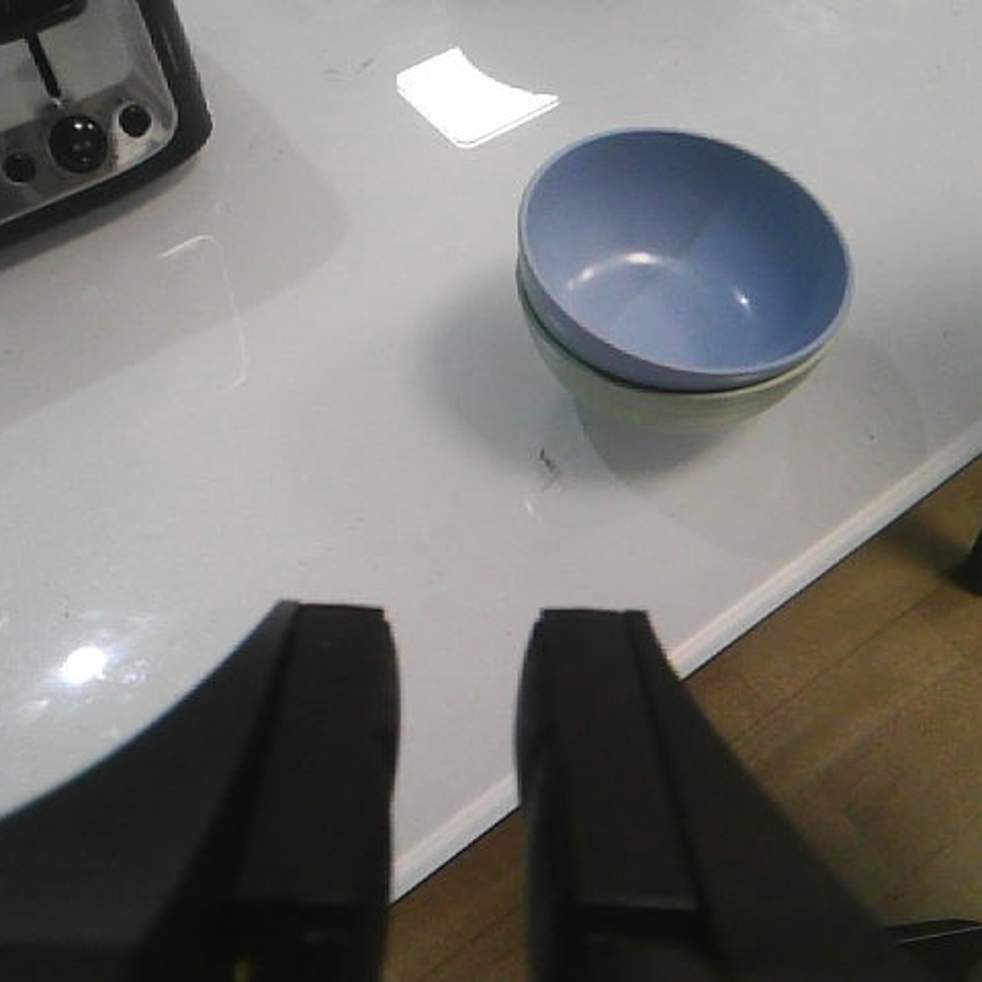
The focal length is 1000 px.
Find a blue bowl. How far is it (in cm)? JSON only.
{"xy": [678, 260], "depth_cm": 45.2}
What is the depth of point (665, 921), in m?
0.072
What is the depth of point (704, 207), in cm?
44.6
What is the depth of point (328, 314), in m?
0.482
